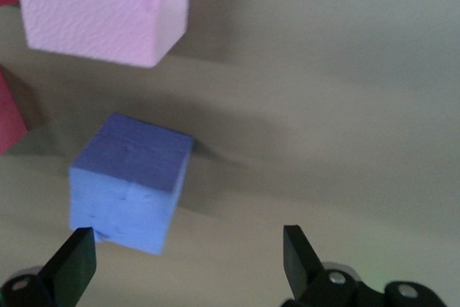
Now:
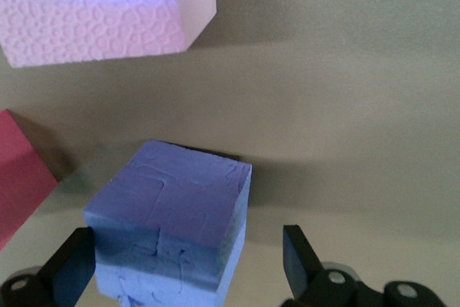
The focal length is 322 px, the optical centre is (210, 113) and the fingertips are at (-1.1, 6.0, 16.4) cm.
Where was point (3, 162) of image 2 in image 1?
out of view
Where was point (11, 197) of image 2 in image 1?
out of view
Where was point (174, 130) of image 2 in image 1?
[135, 108]
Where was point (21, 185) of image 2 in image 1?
[0, 128]
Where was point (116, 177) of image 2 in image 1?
[92, 140]
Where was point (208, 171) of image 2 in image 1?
[160, 140]
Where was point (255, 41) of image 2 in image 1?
[210, 59]
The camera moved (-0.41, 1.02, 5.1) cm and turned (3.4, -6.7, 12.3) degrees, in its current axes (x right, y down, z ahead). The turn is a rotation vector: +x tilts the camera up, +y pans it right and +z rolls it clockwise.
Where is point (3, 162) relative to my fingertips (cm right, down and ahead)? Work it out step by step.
In image 1: out of view, so can't triangulate
Depth: about 18.0 cm
Right of the camera = (x - centre x) * depth / focal length = (3 - 210) * 18.0 / 322 = -11.6 cm
Down from the camera = (y - centre y) * depth / focal length = (162 - 113) * 18.0 / 322 = 2.7 cm
From the fingertips = (right, down, depth) - fingertips = (-11.6, 2.7, 18.0) - (-1.1, 6.0, 16.4) = (-10.5, -3.3, 1.6) cm
Would the fingertips close on that exact spot? no
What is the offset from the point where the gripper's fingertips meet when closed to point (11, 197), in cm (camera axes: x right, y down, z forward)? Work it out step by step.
In image 1: out of view, so can't triangulate
Depth: about 17.8 cm
Right of the camera: about -11.2 cm
Down from the camera: about 4.7 cm
From the fingertips = (right, down, depth) - fingertips = (-11.2, 4.7, 17.8) - (-1.1, 6.0, 16.4) = (-10.1, -1.3, 1.4) cm
Would the fingertips close on that exact spot? no
